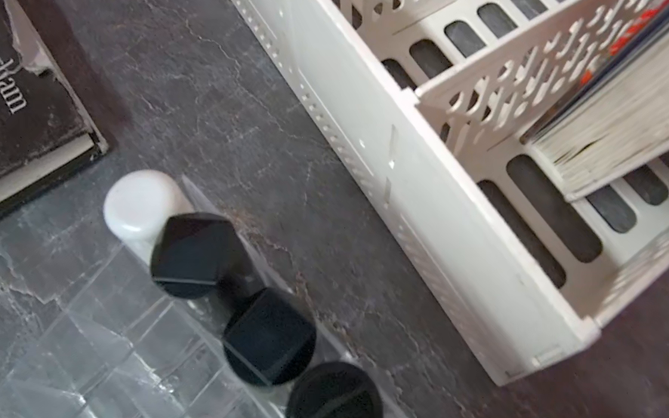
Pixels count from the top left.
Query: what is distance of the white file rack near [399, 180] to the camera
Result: Approx. 18.3 centimeters.
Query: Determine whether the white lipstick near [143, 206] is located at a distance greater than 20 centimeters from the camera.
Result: No.
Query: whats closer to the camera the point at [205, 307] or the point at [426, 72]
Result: The point at [205, 307].
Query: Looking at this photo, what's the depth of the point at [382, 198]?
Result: Approx. 21.5 centimeters.
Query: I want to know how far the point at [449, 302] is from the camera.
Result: Approx. 20.4 centimeters.
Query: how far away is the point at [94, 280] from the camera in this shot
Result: Approx. 22.9 centimeters.
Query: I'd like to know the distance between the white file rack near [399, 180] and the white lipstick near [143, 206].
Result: Approx. 8.6 centimeters.
